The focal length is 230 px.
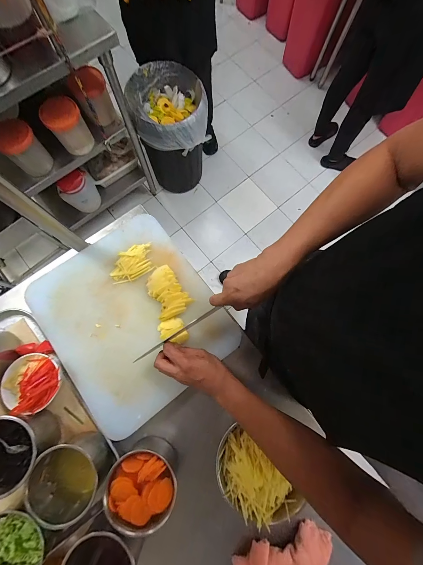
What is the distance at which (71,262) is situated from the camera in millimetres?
542

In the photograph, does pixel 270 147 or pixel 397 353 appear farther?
pixel 270 147

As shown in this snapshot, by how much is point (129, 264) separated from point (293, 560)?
0.640m

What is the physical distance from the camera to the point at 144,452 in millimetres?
419

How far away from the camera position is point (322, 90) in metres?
1.845

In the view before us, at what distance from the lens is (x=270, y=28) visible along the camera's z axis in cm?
188.2

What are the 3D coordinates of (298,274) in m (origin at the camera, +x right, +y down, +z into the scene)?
(0.159, -0.015, 0.423)

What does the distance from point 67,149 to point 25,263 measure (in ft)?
2.997

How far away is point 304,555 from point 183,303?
511 mm

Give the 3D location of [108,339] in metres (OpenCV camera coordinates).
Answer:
(-0.225, 0.124, 0.508)

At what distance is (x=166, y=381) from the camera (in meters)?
0.490

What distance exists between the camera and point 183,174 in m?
1.547

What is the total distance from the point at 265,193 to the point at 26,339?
1.668 m

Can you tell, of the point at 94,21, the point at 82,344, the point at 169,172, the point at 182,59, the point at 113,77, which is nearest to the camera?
the point at 82,344

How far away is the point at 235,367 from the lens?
0.532 m

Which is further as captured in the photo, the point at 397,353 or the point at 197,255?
the point at 197,255

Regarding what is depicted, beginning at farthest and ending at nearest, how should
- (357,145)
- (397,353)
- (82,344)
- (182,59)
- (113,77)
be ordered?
(357,145)
(182,59)
(113,77)
(82,344)
(397,353)

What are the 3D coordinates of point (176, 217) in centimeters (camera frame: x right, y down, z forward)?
(-25.5, -46.8, 167.7)

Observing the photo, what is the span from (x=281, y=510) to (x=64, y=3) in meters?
1.380

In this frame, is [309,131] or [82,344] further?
[309,131]

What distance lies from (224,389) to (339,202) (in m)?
0.364

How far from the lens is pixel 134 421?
465mm

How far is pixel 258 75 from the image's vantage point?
189.8cm
